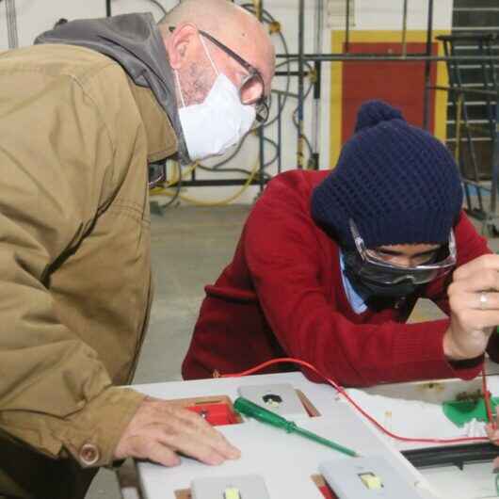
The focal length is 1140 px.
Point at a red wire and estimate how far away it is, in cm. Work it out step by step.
Location: (348, 398)
Edge pixels: (220, 376), (488, 440)
Span in pixels = √((488 - 220)² + (440 - 376)²) = 276 px
True span ≈ 40.0 cm
Distance = focal length × true span / span in pixels = 1140 × 40.0 / 276 = 165.2 cm
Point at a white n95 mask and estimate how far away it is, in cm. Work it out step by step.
Location: (215, 119)
Edge pixels: (201, 158), (229, 79)
Span in pixels = √((229 - 201)² + (158 - 79)²) = 84 px
True span ≈ 13.5 cm
Distance = focal length × true span / span in pixels = 1140 × 13.5 / 84 = 183.2 cm
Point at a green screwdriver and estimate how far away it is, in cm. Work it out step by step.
Location: (285, 424)
Edge pixels: (234, 402), (359, 456)
Span in pixels = √((359 - 234)² + (456 - 402)²) = 136 px
True span ≈ 18.3 cm
Distance = focal length × true span / span in pixels = 1140 × 18.3 / 136 = 153.4 cm
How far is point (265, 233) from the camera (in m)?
1.838
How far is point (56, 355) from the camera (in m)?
1.445
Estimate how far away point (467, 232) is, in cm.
196.2
